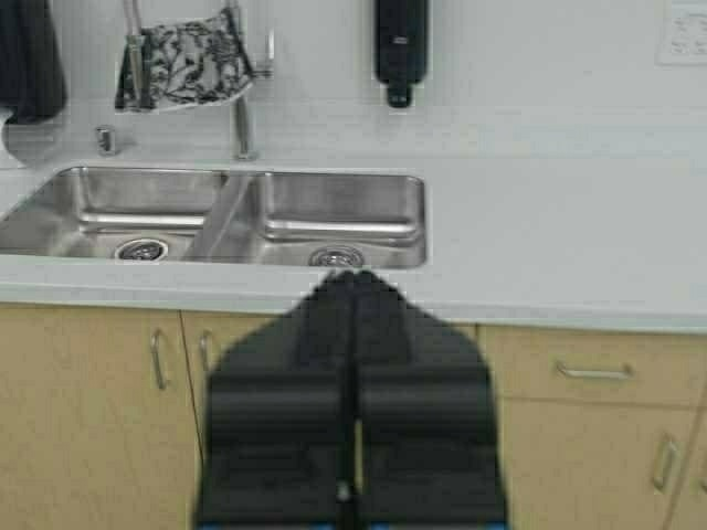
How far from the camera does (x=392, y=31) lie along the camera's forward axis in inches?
48.65

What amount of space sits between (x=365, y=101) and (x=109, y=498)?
2.785 feet

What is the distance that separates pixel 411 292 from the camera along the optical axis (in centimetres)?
96.3

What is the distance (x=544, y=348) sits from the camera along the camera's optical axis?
0.984 metres

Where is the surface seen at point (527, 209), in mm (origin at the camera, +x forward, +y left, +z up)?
(1196, -242, 66)

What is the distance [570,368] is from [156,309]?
1.925 feet

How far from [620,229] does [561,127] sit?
0.331m

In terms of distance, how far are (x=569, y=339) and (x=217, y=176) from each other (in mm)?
732

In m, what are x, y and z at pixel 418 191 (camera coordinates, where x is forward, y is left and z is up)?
(1.312, -0.065, 0.104)

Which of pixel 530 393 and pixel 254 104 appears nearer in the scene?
pixel 530 393

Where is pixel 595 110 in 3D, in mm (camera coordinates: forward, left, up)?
(1371, -411, 265)

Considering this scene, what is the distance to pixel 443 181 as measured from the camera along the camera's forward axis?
1298 millimetres

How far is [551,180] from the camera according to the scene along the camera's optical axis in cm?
130.4

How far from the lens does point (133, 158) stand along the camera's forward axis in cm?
139.6

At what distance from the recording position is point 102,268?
3.350ft

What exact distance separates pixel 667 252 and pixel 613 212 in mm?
140

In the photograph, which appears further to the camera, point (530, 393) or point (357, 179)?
point (357, 179)

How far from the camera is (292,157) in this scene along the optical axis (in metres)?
1.395

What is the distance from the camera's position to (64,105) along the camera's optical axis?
135.9 cm

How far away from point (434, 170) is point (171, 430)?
2.130 feet
